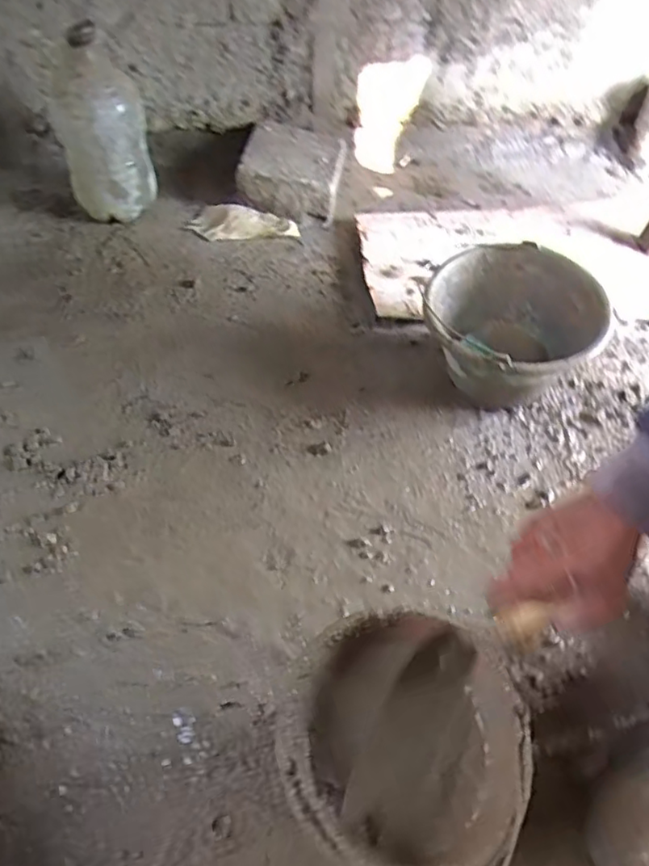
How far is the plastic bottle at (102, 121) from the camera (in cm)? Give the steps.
Edge pixels: (70, 26), (132, 221)
True span ≈ 38.2 cm
Span in pixels = sqrt((132 - 70)^2 + (221 - 26)^2) = 205 px
Focal length ≈ 610 px
Distance = focal length * true span / span in pixels = 610 * 38.2 / 205 = 113.7 cm
